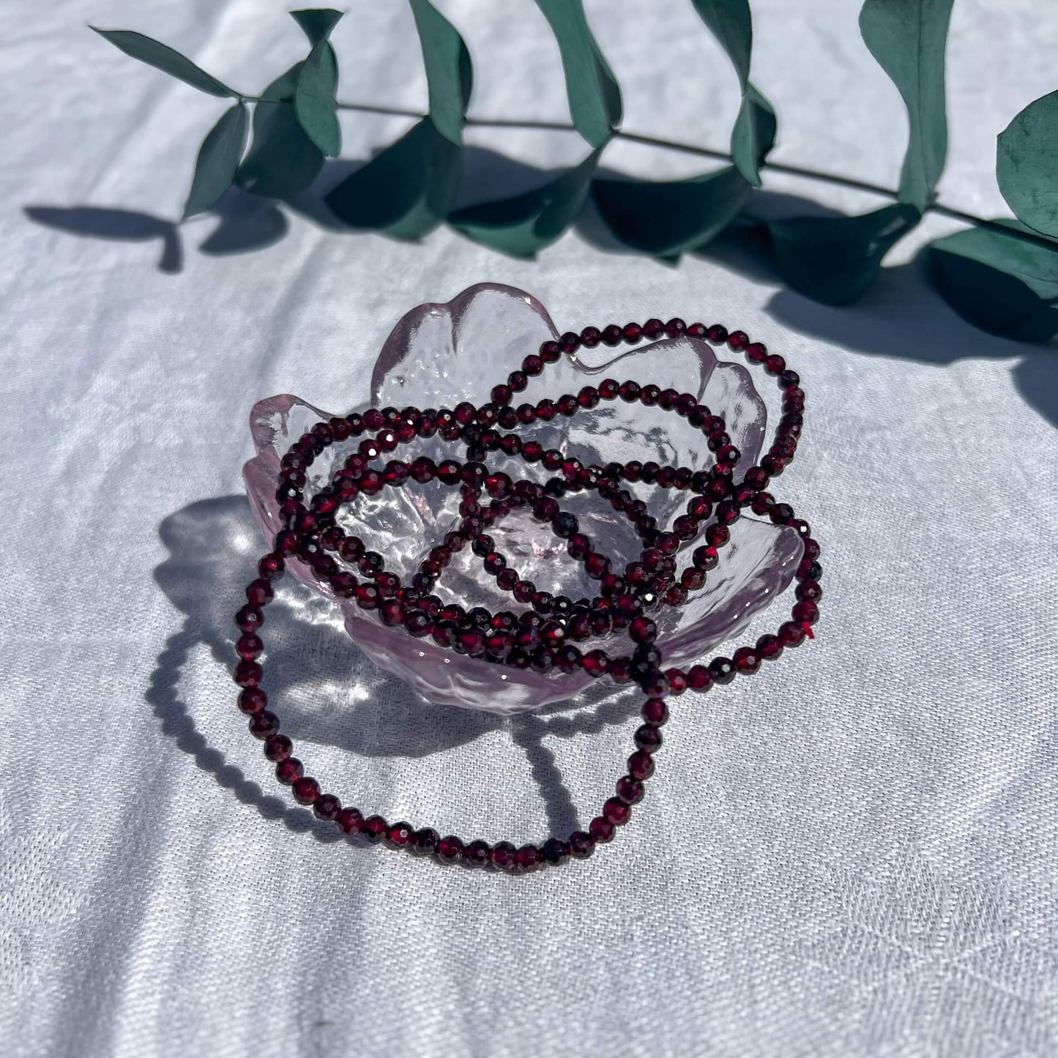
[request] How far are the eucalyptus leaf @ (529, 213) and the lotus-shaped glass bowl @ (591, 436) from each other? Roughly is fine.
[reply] Straight-line distance, the eucalyptus leaf @ (529, 213) to the lotus-shaped glass bowl @ (591, 436): 0.07 m.
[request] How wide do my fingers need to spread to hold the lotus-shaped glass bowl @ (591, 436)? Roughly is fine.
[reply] The span of the lotus-shaped glass bowl @ (591, 436) from edge to edge is 0.09 m.
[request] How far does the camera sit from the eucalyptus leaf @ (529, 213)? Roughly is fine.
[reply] The camera sees the eucalyptus leaf @ (529, 213) at a depth of 0.34 m.
